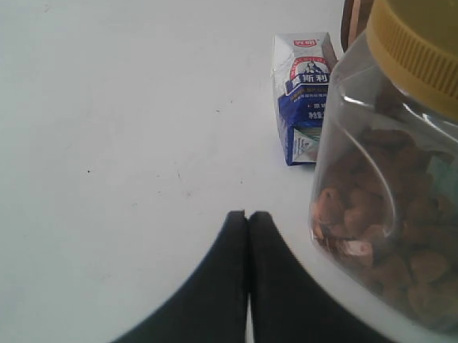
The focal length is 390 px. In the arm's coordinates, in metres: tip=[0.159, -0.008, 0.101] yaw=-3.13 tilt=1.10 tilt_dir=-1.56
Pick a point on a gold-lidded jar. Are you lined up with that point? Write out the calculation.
Gold-lidded jar: pixel (403, 200)
Going straight down, the gripper lands at: (247, 341)
Offset right in the picture ≈ 0.058 m
Offset up in the picture ≈ 0.024 m
Picture right, in the arm's axes = (cos(yaw), sin(yaw)) = (cos(-3.13), sin(-3.13)) = (-1.000, -0.012)
Picture up, in the arm's axes = (-sin(yaw), cos(yaw)) = (0.012, -1.000)
Move = offset right × picture right + offset up × picture up = 0.058 × (-1.000, -0.012) + 0.024 × (0.012, -1.000) = (-0.058, -0.025) m
New position = tip + move = (0.159, -0.008) + (-0.058, -0.025) = (0.101, -0.033) m
Distance to move = √((-0.058)² + (-0.025)²) = 0.063 m
Lined up (within 0.02 m)? 0.063 ≥ 0.02, so no
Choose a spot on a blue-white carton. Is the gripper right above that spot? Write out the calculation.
Blue-white carton: pixel (303, 97)
Going straight down, the gripper lands at: (247, 341)
Offset right in the picture ≈ 0.037 m
Offset up in the picture ≈ 0.131 m
Picture right, in the arm's axes = (cos(yaw), sin(yaw)) = (cos(-3.13), sin(-3.13)) = (-1.000, -0.012)
Picture up, in the arm's axes = (-sin(yaw), cos(yaw)) = (0.012, -1.000)
Move = offset right × picture right + offset up × picture up = 0.037 × (-1.000, -0.012) + 0.131 × (0.012, -1.000) = (-0.035, -0.131) m
New position = tip + move = (0.159, -0.008) + (-0.035, -0.131) = (0.124, -0.139) m
Distance to move = √((-0.035)² + (-0.131)²) = 0.136 m
Lined up (within 0.02 m)? 0.136 ≥ 0.02, so no
